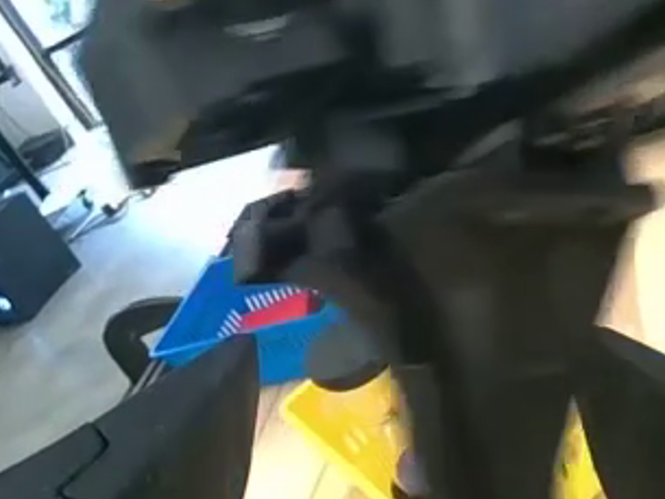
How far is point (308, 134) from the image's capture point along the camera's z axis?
0.142 metres

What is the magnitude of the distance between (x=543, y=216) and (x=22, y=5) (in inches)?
213.93

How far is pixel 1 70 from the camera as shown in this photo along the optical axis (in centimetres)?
432.1

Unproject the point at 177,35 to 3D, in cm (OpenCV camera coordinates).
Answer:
(-2.6, -3.6, 11.8)

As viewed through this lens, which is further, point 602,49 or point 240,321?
point 240,321

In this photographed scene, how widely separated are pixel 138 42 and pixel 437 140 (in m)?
0.056

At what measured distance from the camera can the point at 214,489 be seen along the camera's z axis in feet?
0.276

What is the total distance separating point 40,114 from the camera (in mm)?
4799

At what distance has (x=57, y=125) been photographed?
16.011 ft

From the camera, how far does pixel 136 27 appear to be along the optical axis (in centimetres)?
12.0

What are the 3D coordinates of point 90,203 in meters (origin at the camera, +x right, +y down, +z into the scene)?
(-1.483, -0.284, 4.388)

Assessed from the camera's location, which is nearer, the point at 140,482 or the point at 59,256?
the point at 140,482

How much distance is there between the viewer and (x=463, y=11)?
4.69 inches

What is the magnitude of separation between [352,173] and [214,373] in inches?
2.52

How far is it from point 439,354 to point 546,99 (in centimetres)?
5.9

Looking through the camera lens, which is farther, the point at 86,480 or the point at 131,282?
the point at 131,282

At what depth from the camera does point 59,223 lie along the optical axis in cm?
430.1

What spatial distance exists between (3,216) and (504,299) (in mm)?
3763

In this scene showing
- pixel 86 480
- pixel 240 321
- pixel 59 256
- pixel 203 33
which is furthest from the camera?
pixel 59 256

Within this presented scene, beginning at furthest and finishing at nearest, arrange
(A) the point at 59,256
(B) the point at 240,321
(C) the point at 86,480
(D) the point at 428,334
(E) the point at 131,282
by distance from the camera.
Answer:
(A) the point at 59,256 → (E) the point at 131,282 → (B) the point at 240,321 → (D) the point at 428,334 → (C) the point at 86,480

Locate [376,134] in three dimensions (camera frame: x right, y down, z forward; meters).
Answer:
(0.009, -0.023, 0.138)

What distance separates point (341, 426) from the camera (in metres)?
0.391

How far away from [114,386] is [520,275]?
2601 mm
